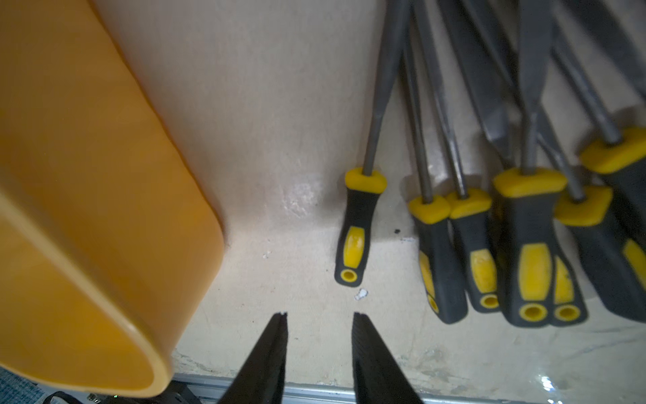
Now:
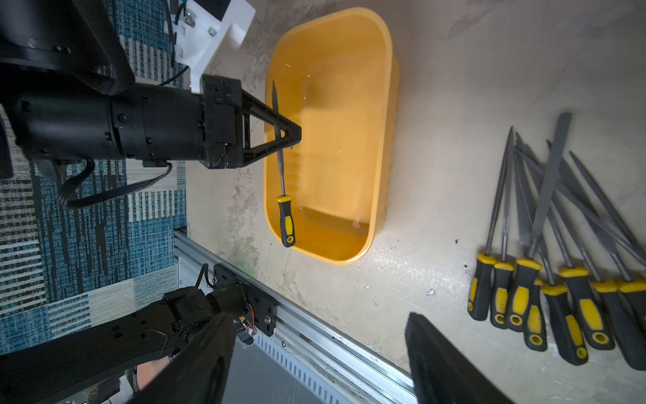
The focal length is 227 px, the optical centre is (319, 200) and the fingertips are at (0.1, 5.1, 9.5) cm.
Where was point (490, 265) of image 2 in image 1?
[443, 221]
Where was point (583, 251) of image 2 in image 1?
[639, 82]
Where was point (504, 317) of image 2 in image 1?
[504, 307]
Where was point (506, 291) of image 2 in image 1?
[489, 254]
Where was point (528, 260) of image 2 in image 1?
[524, 176]
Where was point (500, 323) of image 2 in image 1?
[493, 308]
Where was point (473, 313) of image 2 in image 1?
[442, 316]
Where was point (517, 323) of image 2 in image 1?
[538, 316]
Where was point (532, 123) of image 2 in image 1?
out of view
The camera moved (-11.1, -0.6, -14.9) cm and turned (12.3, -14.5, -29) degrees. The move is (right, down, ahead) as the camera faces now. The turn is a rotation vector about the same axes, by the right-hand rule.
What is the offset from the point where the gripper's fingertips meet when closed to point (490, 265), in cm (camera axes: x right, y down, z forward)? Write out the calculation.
In image 1: (443, 221)
Lens distortion: small
Corrected for the turn = (443, 221) rotated by (-12.3, 14.5, 29) degrees = (495, 372)
Shift in y = 372 - 265 = 107 px
Pixels from centre = 372 - 200 = 172 px
Depth = (focal length * move down - pixels from centre * move ahead) / shift = (227 * (-0.6) - 172 * (-14.9)) / 107 = (-136.2 - (-2562.8)) / 107 = 2426.6 / 107 = 22.7 cm
Right of the camera ~ 17.2 cm
Down from the camera ~ 6.1 cm
From the fingertips = (right, down, depth) - fingertips = (17.2, 6.1, 22.7) - (0.1, 5.1, 9.5) = (17.1, 1.0, 13.2) cm
Between the fingers? no
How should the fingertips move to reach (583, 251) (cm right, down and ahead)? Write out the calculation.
In image 1: (639, 82)
Lens distortion: small
Corrected for the turn = (639, 82) rotated by (-12.3, 14.5, 29) degrees = (929, 369)
Shift in x = 929 - 583 = 346 px
Pixels from centre = 929 - 319 = 610 px
Depth = (focal length * move right - pixels from centre * move ahead) / shift = (227 * (-11.1) - 610 * (-14.9)) / 346 = (-2519.7 - (-9089)) / 346 = 6569.3 / 346 = 19.0 cm
Right of the camera ~ 22.3 cm
Down from the camera ~ 4.0 cm
From the fingertips = (right, down, depth) - fingertips = (22.3, 4.0, 19.0) - (0.1, 5.1, 9.5) = (22.2, -1.1, 9.5) cm
Between the fingers? no
